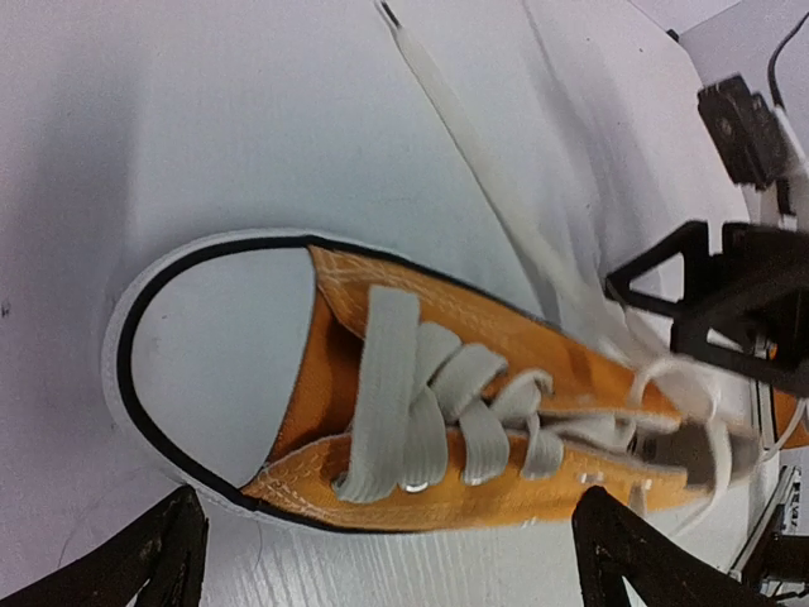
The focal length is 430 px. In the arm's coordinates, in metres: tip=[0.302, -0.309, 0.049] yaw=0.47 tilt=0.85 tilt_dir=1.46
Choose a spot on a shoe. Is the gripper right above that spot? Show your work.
Shoe: pixel (312, 378)
Where the gripper would land: (360, 499)
Error right in the image ≈ -0.003 m
Error up in the image ≈ 0.034 m
Image right, in the arm's axes = (cos(yaw), sin(yaw)) = (cos(0.47), sin(0.47)) = (0.892, 0.453)
Image up, in the arm's axes = (-sin(yaw), cos(yaw)) = (-0.453, 0.892)
Move = error right * image right + error up * image up = -0.003 * (0.892, 0.453) + 0.034 * (-0.453, 0.892) = (-0.018, 0.029) m
New position = tip + move = (0.302, -0.309) + (-0.018, 0.029) = (0.284, -0.280) m
Length of the move = sqrt((-0.018)^2 + 0.029^2) = 0.034 m
Lined up (within 0.02 m)? 0.034 >= 0.02, so no
